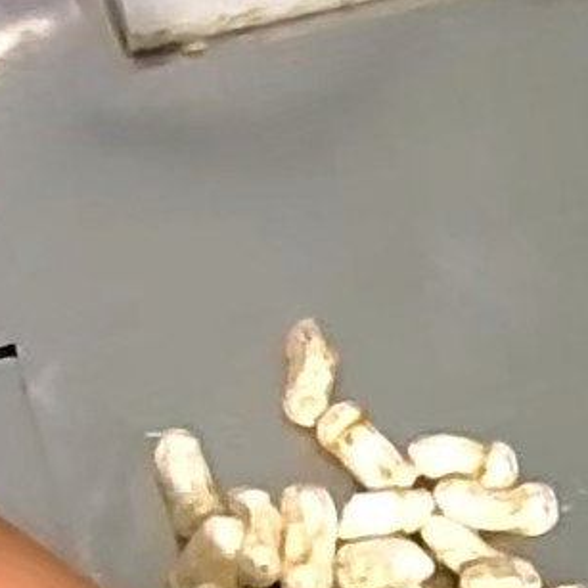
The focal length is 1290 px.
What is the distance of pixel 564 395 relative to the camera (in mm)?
570

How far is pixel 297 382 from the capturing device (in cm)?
54.9

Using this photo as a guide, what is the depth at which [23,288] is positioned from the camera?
23.92 inches

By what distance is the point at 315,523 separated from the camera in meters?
0.512

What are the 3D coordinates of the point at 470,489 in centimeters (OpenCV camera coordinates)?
(7.3, 8.0, 52.8)

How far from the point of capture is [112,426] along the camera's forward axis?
553 millimetres

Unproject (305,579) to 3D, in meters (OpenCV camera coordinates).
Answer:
(0.005, 0.113, 0.506)

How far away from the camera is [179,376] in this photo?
56.9 centimetres

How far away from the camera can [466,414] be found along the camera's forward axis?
57.5 centimetres

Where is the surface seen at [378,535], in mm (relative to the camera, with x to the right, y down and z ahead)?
(34, 98, 520)

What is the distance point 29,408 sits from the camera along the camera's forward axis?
0.558 meters

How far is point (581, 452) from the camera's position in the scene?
555mm
